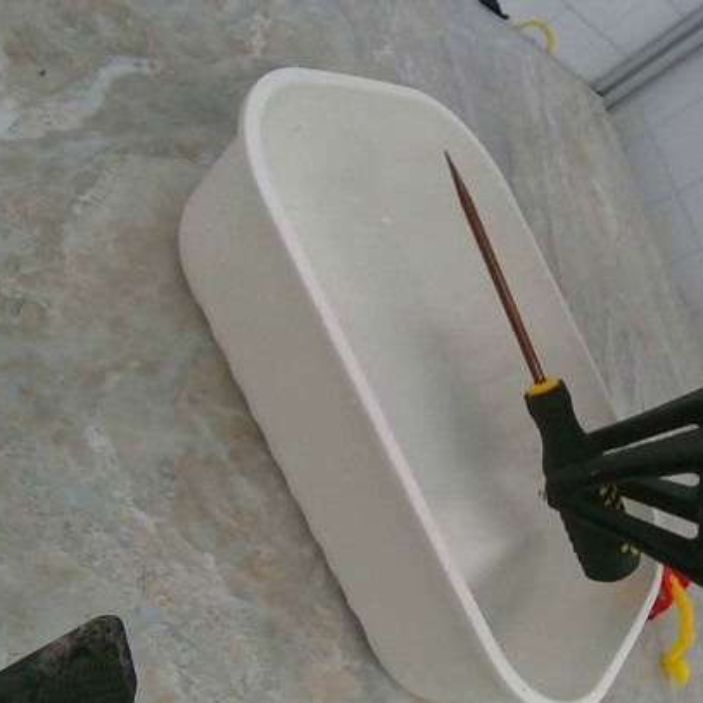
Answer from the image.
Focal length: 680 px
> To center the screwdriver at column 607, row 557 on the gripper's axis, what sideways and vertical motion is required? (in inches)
2.5in to the right, then 4.1in down.
